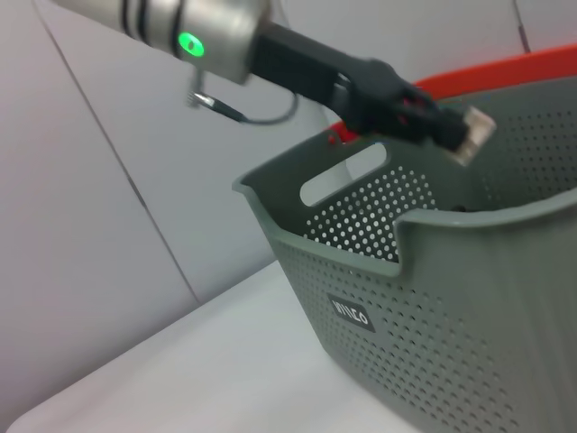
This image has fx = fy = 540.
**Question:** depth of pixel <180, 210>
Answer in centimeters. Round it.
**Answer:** 80 centimeters

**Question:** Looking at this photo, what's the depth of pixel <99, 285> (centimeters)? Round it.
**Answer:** 77 centimeters

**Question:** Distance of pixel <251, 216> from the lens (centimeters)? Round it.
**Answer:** 84 centimeters

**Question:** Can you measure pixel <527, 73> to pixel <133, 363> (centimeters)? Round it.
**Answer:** 58 centimeters

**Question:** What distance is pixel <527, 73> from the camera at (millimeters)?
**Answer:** 478 millimeters

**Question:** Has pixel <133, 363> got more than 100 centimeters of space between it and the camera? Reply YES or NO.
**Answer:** NO

